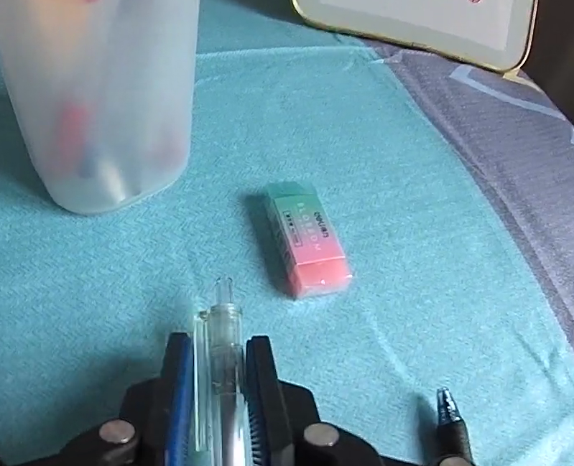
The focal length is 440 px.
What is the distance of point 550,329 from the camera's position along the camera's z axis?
0.17 metres

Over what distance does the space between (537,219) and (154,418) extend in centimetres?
21.1

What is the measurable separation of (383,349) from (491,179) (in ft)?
0.41

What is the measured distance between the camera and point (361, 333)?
0.15 metres

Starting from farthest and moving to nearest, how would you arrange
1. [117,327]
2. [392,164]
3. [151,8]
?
1. [392,164]
2. [117,327]
3. [151,8]

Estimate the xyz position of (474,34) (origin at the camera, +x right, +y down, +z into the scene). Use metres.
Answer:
(0.145, -0.147, 0.286)

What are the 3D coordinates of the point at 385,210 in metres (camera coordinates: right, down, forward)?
(0.043, -0.010, 0.191)

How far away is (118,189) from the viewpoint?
0.16 m

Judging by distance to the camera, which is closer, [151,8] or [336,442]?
[336,442]

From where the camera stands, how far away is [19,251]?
143mm

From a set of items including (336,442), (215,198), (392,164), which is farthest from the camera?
(392,164)

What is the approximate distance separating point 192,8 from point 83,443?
12.5cm

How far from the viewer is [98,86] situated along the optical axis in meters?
0.12

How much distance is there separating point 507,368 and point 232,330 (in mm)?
110

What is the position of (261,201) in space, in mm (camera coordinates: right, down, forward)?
(-11, -13, 180)

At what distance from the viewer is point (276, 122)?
0.21 meters

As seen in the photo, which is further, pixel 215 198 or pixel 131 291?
pixel 215 198

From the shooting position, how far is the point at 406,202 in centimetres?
19.7

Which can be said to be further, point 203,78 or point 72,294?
point 203,78

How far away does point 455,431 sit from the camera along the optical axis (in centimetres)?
12.7

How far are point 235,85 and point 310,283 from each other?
0.414 feet

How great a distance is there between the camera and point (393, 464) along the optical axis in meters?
0.08

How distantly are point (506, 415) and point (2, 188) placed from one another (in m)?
0.22
